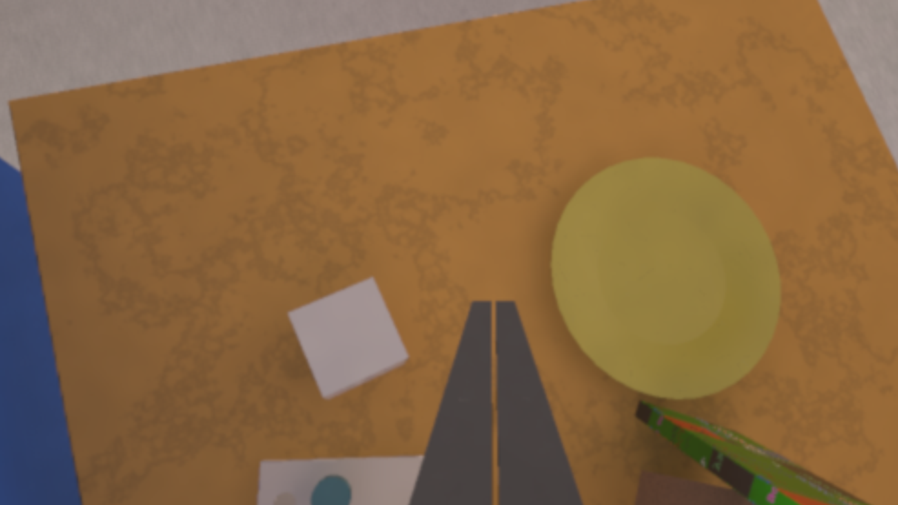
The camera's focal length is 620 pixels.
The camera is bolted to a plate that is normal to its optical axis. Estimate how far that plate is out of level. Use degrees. 16
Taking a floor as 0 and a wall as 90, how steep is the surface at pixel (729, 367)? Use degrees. 14
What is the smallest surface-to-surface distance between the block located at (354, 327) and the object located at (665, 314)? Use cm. 12.7
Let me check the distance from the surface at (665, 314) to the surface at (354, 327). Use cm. 26.0
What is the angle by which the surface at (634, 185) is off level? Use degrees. 14
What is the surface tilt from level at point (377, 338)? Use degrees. 0
